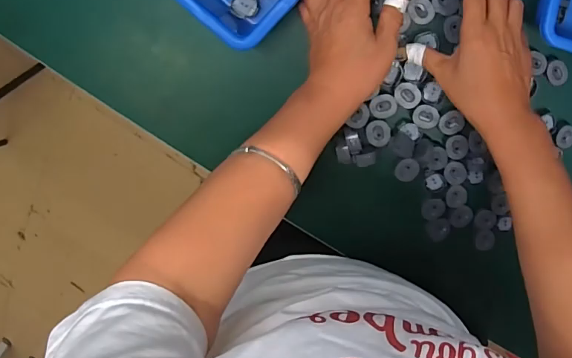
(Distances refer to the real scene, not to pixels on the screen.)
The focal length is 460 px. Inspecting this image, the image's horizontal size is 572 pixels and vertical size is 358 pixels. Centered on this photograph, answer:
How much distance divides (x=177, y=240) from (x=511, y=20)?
33.7 cm

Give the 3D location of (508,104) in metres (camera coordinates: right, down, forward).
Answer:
(0.185, -0.063, 0.348)

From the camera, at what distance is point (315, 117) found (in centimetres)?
37.5

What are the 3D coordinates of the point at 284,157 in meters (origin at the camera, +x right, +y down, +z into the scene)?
(-0.001, -0.017, 0.362)

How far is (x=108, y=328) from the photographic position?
259 millimetres

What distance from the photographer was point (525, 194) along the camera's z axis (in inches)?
12.94

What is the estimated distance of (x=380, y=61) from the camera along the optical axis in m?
0.377

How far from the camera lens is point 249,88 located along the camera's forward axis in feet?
1.571

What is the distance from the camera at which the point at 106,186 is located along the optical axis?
1416mm

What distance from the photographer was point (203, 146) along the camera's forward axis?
1.699 ft

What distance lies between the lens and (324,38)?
1.284 ft

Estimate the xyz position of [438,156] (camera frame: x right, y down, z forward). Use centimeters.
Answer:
(16.4, -2.5, 47.7)

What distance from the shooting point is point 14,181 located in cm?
150.8
